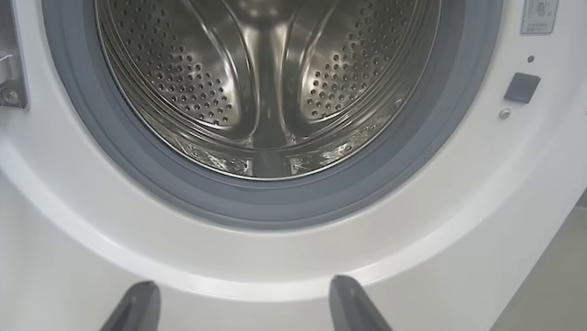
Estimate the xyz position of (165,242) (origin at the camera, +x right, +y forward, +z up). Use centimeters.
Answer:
(-12.0, 39.5, -7.2)

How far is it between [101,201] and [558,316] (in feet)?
2.73

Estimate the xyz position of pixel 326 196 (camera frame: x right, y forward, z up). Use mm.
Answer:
(29, 390, -28)

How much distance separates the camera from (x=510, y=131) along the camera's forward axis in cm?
37.2

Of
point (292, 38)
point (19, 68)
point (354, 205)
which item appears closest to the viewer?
point (19, 68)

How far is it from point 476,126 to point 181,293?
0.989 ft

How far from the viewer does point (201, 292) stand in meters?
0.41

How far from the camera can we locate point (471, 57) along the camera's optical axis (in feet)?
1.11

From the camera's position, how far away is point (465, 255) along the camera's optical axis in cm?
41.8

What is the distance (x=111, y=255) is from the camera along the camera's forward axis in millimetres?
381

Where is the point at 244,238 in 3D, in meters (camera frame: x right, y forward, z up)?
(-0.046, 0.403, -0.069)

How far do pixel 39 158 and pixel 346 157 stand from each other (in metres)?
0.27

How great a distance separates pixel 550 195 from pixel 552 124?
69 millimetres

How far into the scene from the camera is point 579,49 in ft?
1.11

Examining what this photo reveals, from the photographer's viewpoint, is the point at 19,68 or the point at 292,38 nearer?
the point at 19,68

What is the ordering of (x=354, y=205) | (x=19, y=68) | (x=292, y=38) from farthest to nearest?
(x=292, y=38) → (x=354, y=205) → (x=19, y=68)

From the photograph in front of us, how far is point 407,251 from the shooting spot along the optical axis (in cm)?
41.8

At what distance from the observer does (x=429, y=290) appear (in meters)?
0.44

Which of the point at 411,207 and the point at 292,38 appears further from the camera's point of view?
the point at 292,38

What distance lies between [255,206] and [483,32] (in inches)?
8.64

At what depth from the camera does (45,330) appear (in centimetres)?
41.7

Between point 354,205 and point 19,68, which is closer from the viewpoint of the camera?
point 19,68

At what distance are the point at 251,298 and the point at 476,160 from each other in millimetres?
242
